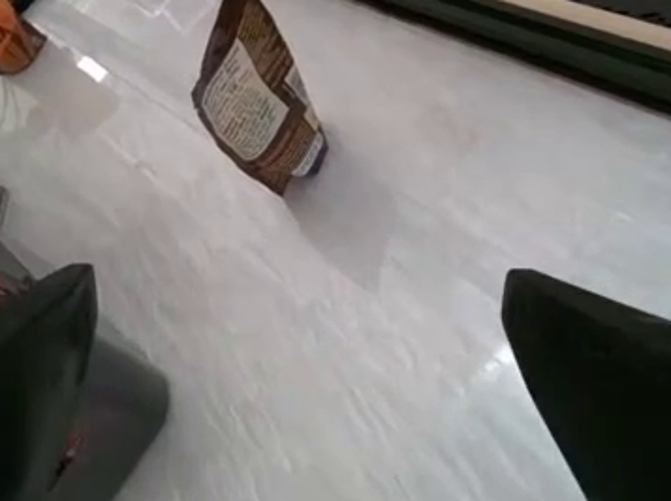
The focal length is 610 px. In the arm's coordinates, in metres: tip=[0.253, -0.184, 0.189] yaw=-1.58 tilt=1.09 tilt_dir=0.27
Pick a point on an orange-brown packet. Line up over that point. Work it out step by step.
Orange-brown packet: pixel (258, 91)
Going straight down, the gripper lands at: (497, 494)
Offset right in the picture: about -0.064 m
Offset up in the picture: about 0.189 m
Picture right, in the arm's axes = (cos(yaw), sin(yaw)) = (cos(-1.58), sin(-1.58)) = (-0.009, -1.000)
Picture up, in the arm's axes = (-sin(yaw), cos(yaw)) = (1.000, -0.009)
Move = offset right * picture right + offset up * picture up = -0.064 * (-0.009, -1.000) + 0.189 * (1.000, -0.009) = (0.190, 0.062) m
Goal = tip + move = (0.253, -0.184) + (0.190, 0.062) = (0.443, -0.122) m
Length of the move = sqrt(0.190^2 + 0.062^2) = 0.200 m
Lined up already (within 0.02 m)? 0.200 >= 0.02, so no
